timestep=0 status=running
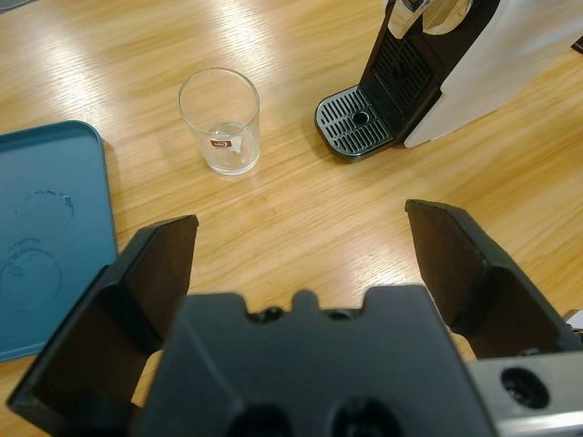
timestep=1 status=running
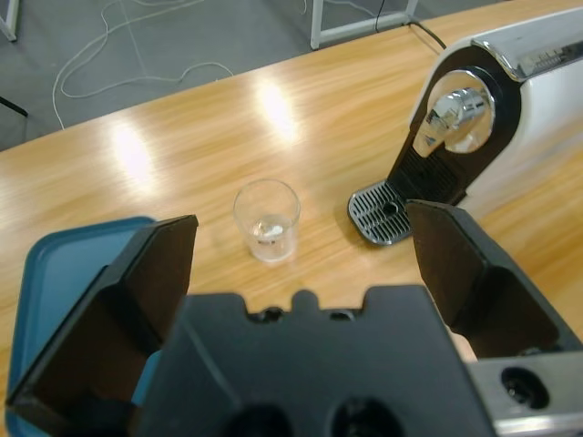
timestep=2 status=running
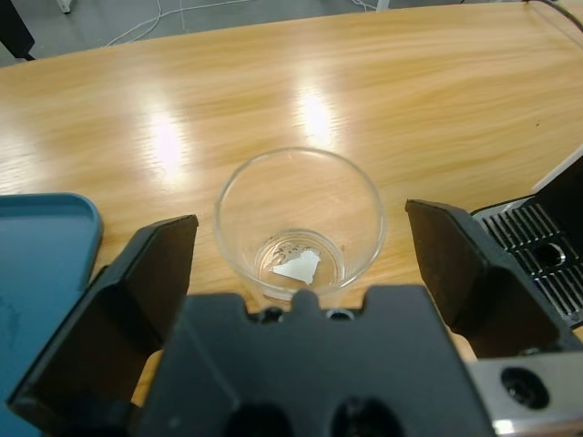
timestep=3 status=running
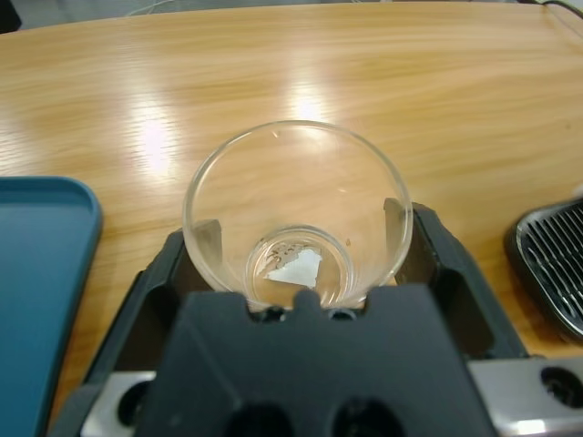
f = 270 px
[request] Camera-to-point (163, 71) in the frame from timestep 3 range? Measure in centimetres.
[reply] 23.9cm
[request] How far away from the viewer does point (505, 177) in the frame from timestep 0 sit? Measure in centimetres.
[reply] 35.5cm
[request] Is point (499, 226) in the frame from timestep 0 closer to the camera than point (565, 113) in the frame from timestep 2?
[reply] nope
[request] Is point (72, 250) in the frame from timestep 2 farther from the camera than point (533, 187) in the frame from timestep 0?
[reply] nope
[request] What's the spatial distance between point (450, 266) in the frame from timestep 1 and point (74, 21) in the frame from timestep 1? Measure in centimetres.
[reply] 275.7cm
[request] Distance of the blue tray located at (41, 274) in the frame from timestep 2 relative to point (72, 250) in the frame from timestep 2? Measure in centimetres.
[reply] 2.3cm
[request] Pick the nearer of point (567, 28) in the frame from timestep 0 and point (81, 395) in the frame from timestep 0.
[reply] point (81, 395) in the frame from timestep 0
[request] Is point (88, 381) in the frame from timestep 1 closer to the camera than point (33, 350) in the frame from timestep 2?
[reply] yep
